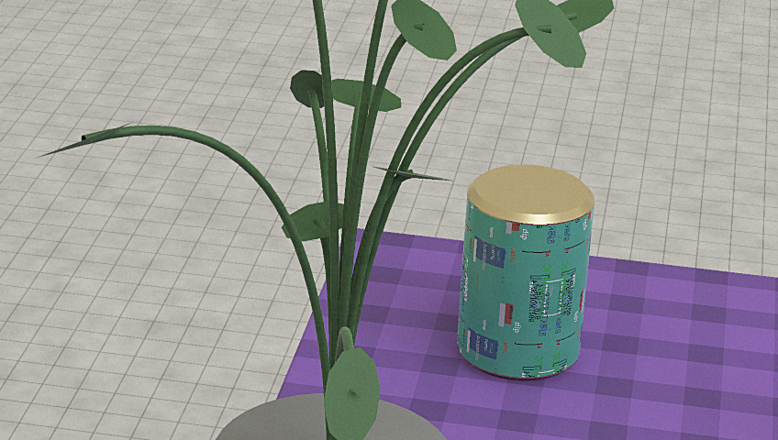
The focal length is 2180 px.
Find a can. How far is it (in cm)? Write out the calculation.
Location: (524, 271)
Edge pixels: (515, 380), (533, 165)
Apparent size = √((533 - 515)² + (380 - 165)²) = 216 px
True size ≈ 12.7 cm
Depth = focal length × true size / apparent size = 2180 × 12.7 / 216 = 128.2 cm
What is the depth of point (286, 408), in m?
1.051
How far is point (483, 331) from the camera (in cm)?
127.3
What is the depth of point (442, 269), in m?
1.402
